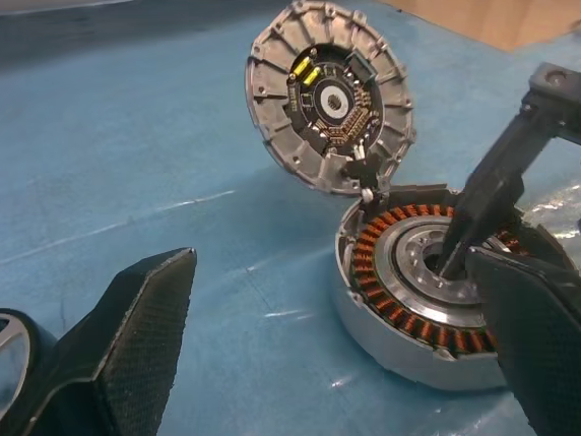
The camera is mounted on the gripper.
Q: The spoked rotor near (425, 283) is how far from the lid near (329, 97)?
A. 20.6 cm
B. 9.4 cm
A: B
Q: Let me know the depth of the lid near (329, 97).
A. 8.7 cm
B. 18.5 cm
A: B
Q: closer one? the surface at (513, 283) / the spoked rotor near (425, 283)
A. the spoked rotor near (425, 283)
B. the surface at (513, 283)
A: B
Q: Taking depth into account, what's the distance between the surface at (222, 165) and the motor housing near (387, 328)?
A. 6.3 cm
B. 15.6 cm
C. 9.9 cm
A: B
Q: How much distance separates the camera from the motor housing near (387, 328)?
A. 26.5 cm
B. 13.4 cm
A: B
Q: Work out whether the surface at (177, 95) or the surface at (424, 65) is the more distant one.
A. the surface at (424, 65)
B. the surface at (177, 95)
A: A
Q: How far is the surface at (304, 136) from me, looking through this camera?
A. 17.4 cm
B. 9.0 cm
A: A
